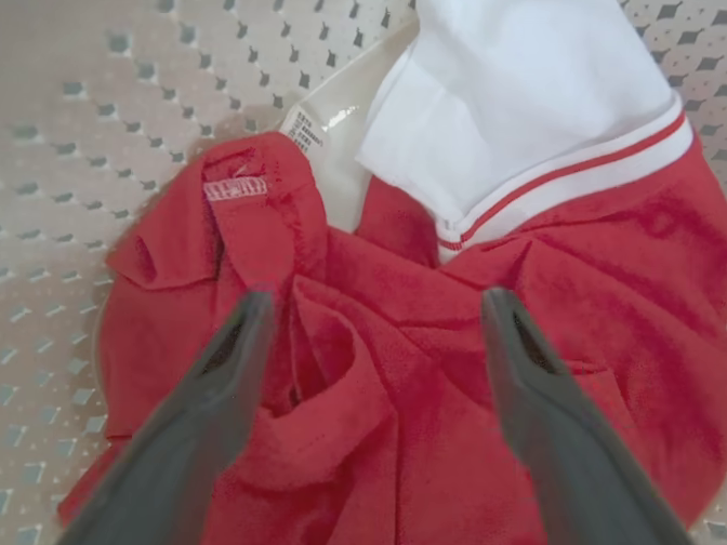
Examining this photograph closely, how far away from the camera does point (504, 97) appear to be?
0.550 ft

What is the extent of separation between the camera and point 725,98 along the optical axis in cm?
17.4

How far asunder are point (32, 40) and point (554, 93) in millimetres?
140

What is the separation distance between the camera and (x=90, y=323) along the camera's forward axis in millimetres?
179

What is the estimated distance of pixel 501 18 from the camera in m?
0.165

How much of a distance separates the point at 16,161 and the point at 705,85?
211mm

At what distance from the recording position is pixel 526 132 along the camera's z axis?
0.563ft

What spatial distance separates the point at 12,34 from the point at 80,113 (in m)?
0.032

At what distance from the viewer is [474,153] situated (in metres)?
0.181

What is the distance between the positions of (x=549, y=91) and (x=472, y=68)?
25 mm

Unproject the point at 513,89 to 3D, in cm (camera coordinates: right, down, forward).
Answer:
(4.8, -5.8, 16.5)

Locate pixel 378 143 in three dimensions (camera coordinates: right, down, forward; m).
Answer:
(0.006, -0.045, 0.184)

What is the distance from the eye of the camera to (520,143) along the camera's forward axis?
175 millimetres

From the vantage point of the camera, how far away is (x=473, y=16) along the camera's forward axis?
16.6 centimetres

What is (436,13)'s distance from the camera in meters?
0.167

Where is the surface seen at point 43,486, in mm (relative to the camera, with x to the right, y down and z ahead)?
(-100, 67, 161)
